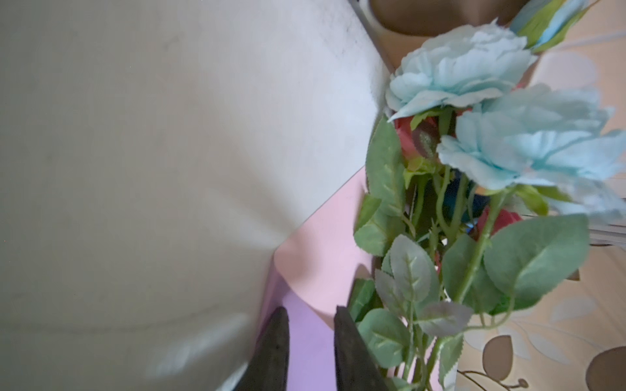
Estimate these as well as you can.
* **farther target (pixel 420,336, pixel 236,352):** pixel 420,336
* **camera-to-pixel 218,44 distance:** 6.9 cm
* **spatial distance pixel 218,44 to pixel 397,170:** 10.8 cm
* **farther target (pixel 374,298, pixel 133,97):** pixel 374,298
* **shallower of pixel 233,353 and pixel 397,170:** pixel 233,353
